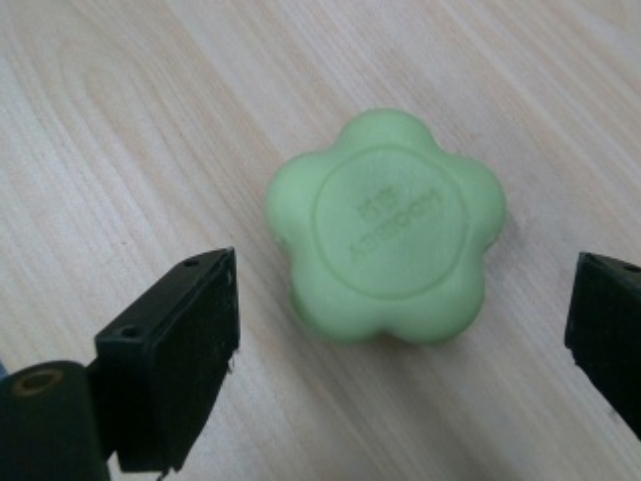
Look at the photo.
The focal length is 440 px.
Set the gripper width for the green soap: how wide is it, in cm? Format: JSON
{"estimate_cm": 6.0}

